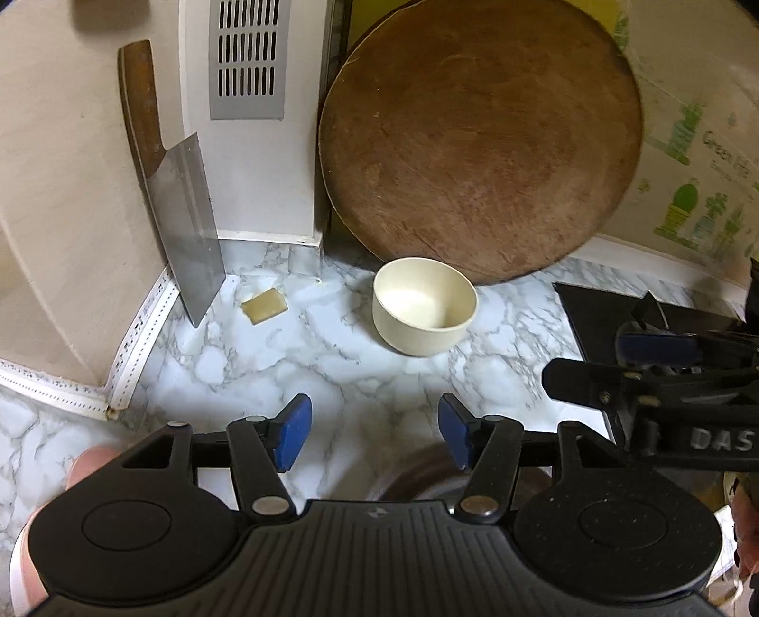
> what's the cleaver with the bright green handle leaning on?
its handle is brown, not green; it's leaning on the wall
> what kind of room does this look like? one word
kitchen
> dist the round board located at (479,143) to the cream bowl located at (425,306)?
Just about 20.6 cm.
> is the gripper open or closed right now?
it's open
> Not the length, the width: how wide is the cream bowl located at (425,306)?
About 11.5 cm.
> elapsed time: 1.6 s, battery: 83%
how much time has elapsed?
1.6 s
